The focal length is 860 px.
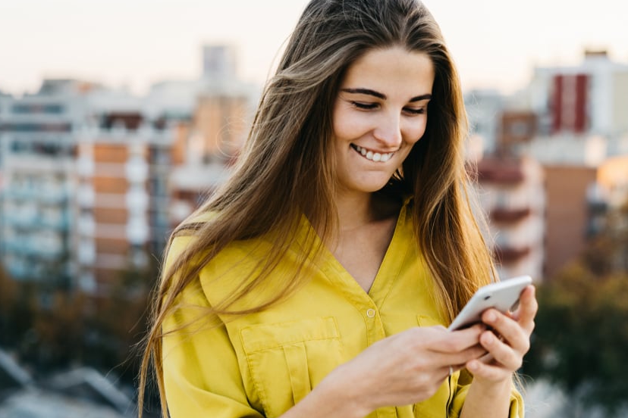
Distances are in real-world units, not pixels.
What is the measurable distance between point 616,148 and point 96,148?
18.0 m

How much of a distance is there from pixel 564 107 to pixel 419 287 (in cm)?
3455

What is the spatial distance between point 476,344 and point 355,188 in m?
0.40

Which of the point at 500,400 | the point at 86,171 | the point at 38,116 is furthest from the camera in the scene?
the point at 38,116

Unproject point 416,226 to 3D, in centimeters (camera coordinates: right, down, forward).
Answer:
(19, 3, 155)

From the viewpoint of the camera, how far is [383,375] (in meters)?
1.17

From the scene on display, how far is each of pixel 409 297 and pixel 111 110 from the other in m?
36.7

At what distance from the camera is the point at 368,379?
46.0 inches

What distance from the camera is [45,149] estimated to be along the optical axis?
125 feet

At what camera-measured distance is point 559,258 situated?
25881 mm

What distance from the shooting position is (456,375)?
61.2 inches

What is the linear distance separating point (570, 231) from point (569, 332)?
9.23m

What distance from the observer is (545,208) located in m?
25.5

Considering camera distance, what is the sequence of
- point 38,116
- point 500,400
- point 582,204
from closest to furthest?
point 500,400, point 582,204, point 38,116

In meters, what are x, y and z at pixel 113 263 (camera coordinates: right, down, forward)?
(-7.09, 1.92, 30.49)

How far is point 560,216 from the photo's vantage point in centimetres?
2534

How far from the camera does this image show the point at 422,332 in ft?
3.84

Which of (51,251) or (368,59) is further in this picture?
(51,251)

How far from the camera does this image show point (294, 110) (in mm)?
1378

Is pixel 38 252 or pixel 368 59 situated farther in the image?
pixel 38 252

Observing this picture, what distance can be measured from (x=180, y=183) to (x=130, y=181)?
310cm

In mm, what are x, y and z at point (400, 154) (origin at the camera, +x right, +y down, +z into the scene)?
(145, -90, 1426)

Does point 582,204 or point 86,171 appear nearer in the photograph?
point 582,204
